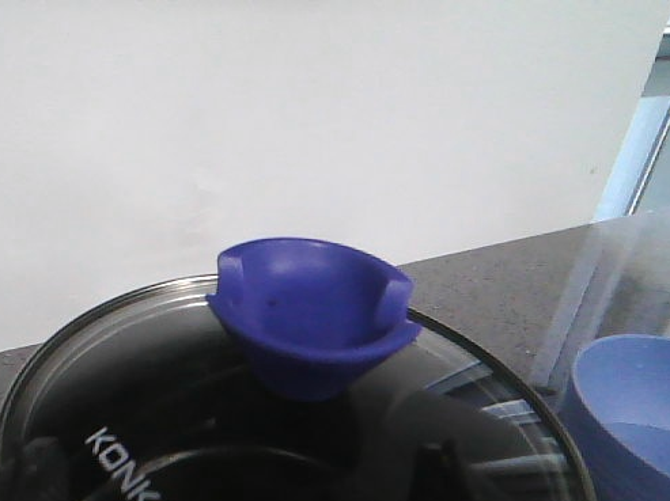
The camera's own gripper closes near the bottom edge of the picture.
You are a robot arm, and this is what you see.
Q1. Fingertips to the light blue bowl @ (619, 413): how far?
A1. About 37.6 centimetres.

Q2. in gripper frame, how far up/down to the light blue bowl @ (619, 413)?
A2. 13.8 centimetres down.

